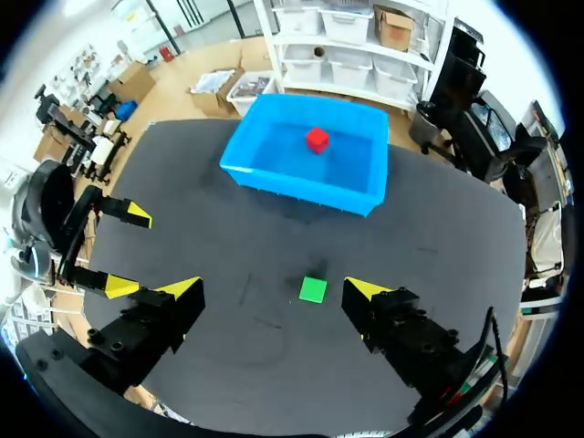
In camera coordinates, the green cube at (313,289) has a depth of 224 millimetres.
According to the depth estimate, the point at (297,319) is 240 millimetres from the camera.
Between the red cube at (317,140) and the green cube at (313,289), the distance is 222 millimetres.
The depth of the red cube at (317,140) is 290 millimetres.
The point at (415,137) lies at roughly 1017 millimetres from the camera.
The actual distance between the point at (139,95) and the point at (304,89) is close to 2454 millimetres.
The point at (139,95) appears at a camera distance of 1848 millimetres.
